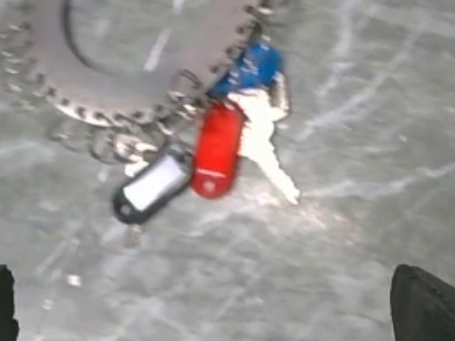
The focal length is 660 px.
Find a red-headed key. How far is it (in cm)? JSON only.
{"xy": [224, 120], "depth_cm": 31.6}
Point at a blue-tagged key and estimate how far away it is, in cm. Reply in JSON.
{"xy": [257, 65], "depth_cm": 31.5}
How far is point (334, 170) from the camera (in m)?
0.30
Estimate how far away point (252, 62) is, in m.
0.32
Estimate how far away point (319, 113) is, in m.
0.31
